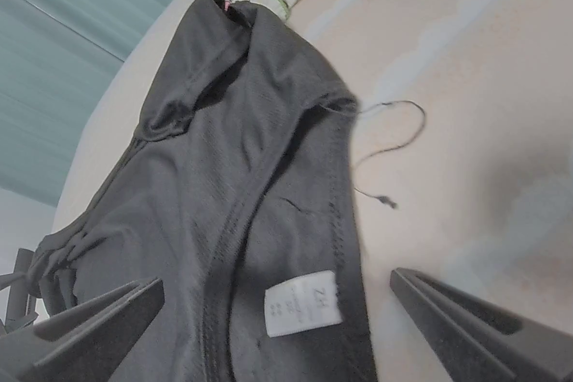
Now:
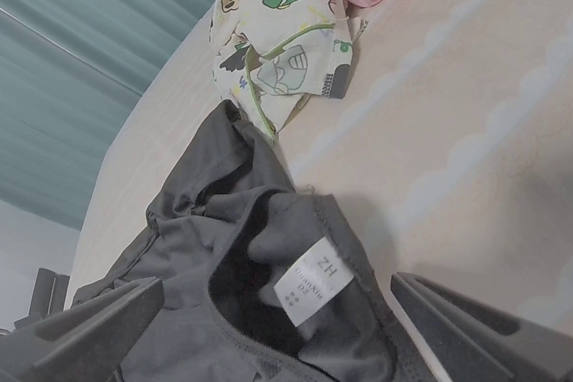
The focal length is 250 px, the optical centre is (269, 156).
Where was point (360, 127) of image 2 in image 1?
out of view
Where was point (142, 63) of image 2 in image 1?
[128, 31]
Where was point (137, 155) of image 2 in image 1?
[121, 103]
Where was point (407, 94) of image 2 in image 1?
out of view
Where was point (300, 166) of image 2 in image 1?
[321, 25]
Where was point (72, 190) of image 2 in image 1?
[53, 166]
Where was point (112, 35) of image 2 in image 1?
[98, 1]
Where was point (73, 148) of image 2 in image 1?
[54, 121]
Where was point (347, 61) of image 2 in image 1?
out of view
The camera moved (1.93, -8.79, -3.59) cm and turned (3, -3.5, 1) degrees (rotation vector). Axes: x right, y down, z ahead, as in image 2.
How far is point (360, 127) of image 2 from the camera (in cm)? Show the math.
Same point in image 1: out of view, so can't triangulate
Depth by eye ≈ 16.4 cm
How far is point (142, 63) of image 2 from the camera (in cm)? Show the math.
Same point in image 1: (128, 31)
Lens distortion: too large to triangulate
Depth by eye ≈ 138.0 cm
